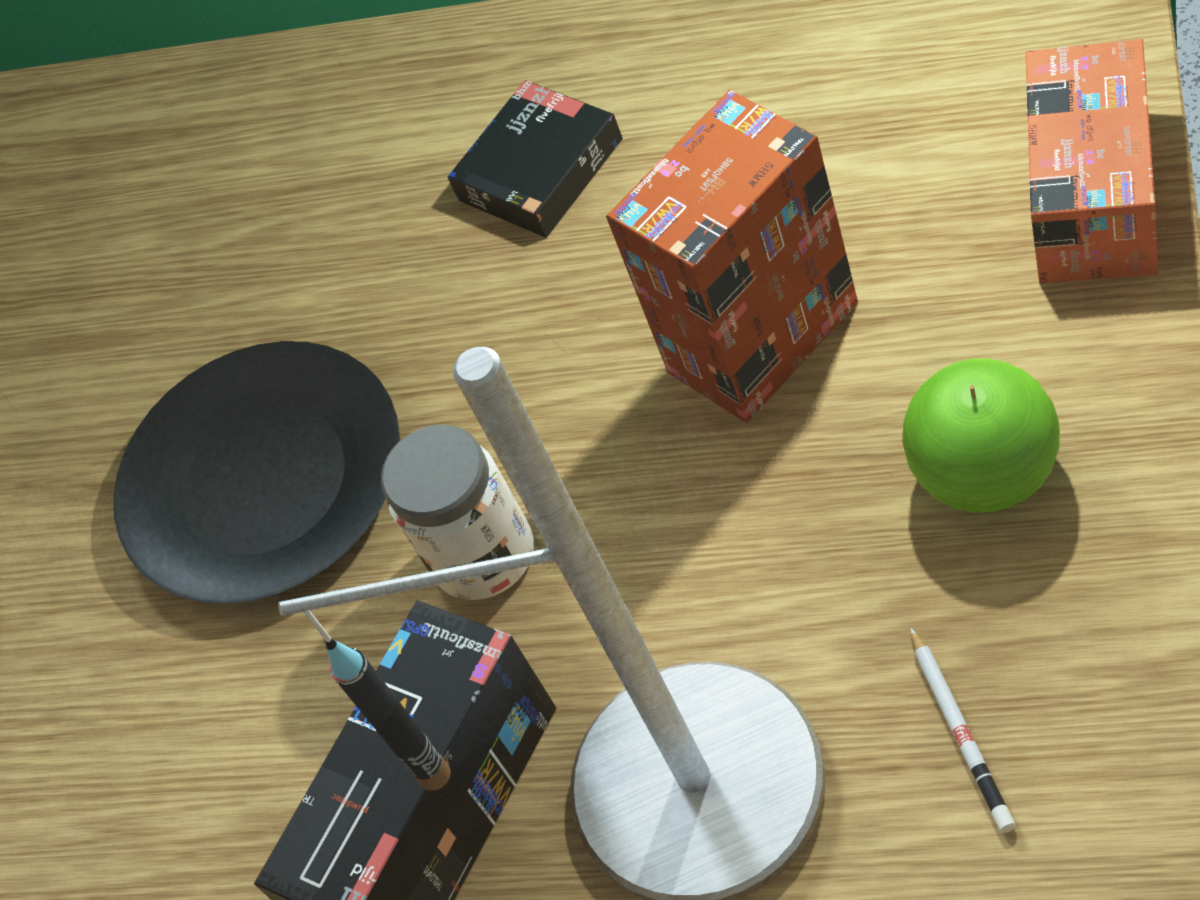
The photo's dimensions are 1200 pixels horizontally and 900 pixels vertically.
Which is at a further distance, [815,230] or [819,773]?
[815,230]

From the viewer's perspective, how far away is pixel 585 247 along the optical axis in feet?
4.344

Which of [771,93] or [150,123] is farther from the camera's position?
[150,123]

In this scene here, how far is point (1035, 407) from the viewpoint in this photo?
110.7 cm

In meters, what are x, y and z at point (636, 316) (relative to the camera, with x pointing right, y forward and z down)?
(0.022, 1.286, -0.082)

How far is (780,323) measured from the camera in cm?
119.5

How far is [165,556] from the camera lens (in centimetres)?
126.2

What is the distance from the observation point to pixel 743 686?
3.682 feet

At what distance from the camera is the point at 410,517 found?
3.713 ft

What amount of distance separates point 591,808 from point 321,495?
281 millimetres

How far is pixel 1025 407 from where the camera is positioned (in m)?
1.104

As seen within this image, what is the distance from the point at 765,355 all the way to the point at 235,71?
501 mm

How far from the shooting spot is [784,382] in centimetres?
123.3

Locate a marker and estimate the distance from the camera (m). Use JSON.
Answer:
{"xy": [387, 715], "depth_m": 0.934}

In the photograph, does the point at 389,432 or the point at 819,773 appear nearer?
the point at 819,773

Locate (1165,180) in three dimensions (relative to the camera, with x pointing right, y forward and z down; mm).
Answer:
(335, 1243, -160)

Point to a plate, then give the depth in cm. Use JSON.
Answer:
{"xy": [255, 472], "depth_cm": 129.0}

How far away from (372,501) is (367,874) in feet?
0.907

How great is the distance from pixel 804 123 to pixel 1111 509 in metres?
0.342
